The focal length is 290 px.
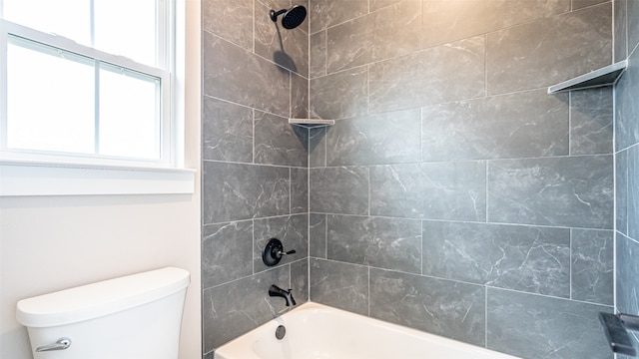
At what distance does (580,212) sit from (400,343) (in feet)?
3.57

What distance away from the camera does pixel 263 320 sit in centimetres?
166

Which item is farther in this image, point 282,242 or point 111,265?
point 282,242

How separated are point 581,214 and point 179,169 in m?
1.76

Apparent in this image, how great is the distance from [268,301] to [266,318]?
0.09 metres

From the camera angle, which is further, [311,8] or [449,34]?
[311,8]

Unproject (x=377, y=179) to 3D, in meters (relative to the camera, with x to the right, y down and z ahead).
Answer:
(0.35, 0.00, 1.73)

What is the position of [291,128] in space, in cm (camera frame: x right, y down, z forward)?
(-19, -34, 187)

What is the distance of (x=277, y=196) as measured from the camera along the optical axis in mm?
1755

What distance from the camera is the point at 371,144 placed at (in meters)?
1.75

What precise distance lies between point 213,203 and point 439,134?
4.04 ft

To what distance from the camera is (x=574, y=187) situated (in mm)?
1255

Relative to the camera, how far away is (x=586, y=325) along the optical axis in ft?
4.06

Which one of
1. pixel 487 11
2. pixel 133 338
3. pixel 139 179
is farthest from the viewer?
pixel 487 11

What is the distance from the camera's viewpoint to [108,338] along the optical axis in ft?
2.87

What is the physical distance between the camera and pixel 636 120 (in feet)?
3.06

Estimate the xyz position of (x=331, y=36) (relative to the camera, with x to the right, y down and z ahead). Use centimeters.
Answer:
(8, -96, 192)

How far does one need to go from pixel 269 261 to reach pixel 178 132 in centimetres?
87

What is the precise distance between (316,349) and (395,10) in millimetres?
2127

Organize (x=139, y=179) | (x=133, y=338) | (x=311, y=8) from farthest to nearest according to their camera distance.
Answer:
1. (x=311, y=8)
2. (x=139, y=179)
3. (x=133, y=338)

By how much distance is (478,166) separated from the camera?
1.44 meters

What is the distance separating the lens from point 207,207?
4.49ft

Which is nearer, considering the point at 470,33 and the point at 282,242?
the point at 470,33
